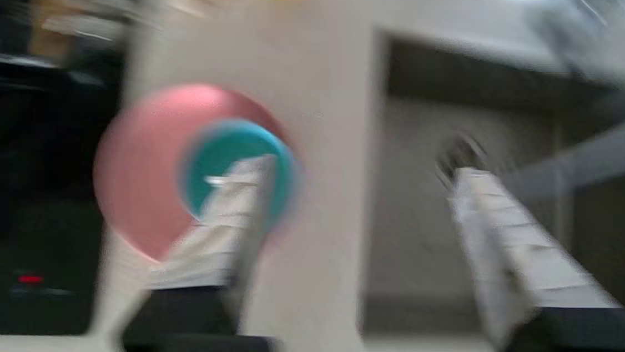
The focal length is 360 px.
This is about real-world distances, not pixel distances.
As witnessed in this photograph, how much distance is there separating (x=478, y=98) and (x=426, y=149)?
0.486ft

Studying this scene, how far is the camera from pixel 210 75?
1.447 feet

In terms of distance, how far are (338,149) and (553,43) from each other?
1.284ft

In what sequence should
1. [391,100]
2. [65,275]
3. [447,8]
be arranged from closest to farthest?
[65,275], [447,8], [391,100]

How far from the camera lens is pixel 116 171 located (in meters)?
0.404

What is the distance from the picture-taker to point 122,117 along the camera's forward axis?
419mm

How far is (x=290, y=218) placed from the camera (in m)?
0.429

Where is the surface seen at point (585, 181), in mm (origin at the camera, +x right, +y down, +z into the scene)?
(572, 11, 726)

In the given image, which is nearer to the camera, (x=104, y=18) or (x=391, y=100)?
(x=104, y=18)

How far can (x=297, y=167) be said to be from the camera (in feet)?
1.440

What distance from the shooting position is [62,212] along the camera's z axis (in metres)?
0.394

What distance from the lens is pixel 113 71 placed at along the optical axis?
424 mm

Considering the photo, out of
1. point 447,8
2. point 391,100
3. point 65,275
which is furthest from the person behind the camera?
point 391,100

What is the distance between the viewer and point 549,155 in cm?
78.0

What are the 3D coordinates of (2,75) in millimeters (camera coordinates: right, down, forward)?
(-326, -106, 401)

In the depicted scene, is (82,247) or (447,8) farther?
(447,8)

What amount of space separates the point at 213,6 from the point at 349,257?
34.8cm

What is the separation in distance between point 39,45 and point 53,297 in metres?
0.272

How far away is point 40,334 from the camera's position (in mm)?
374

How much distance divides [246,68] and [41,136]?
0.234 meters

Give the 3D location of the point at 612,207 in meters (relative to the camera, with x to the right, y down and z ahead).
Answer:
(0.588, 0.062, 0.673)

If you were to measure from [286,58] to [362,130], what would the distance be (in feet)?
0.429
